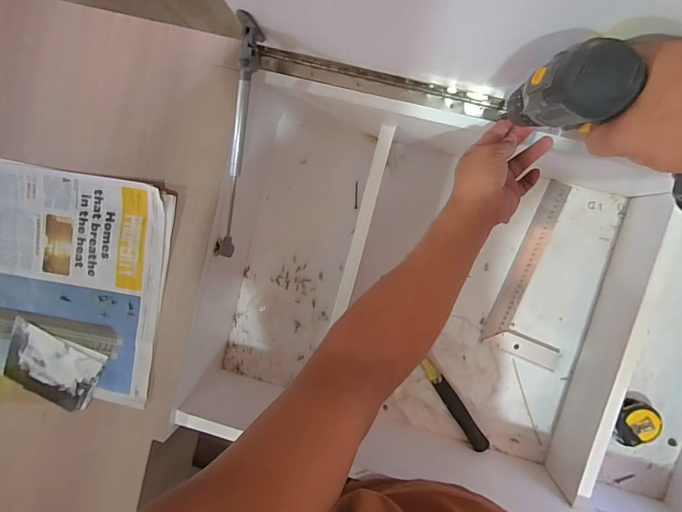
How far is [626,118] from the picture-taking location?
0.874ft

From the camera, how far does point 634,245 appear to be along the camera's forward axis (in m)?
0.622

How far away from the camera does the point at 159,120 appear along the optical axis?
49.8 cm

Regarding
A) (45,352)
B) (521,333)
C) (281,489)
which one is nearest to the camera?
(281,489)

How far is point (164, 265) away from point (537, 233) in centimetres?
59.6

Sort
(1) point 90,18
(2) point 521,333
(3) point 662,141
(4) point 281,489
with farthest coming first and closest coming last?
(2) point 521,333 → (1) point 90,18 → (3) point 662,141 → (4) point 281,489

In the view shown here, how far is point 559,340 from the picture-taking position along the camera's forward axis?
2.134ft

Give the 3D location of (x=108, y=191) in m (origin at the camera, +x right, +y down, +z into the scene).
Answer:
(-0.318, -0.088, 0.504)

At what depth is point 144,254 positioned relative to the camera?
507 millimetres

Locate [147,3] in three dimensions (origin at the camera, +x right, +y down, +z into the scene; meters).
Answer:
(-0.664, -0.865, 1.268)

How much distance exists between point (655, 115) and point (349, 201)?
1.515 ft

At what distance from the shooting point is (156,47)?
0.487m

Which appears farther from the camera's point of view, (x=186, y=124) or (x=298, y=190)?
(x=298, y=190)

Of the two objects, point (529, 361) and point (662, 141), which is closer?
point (662, 141)

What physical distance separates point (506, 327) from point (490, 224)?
0.302 m

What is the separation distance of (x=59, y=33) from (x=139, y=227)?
279 mm

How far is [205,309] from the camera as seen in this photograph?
54.4 centimetres

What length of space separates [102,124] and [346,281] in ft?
1.348

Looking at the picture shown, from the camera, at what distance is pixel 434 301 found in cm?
38.9

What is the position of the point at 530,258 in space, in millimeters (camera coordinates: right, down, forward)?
(322, 5, 643)

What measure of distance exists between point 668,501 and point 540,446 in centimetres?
22.3

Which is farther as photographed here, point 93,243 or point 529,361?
point 529,361

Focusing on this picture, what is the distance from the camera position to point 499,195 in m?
0.422
